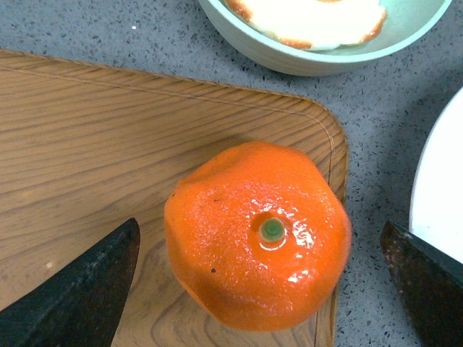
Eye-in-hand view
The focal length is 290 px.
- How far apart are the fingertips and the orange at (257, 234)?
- Around 9 mm, I'd say.
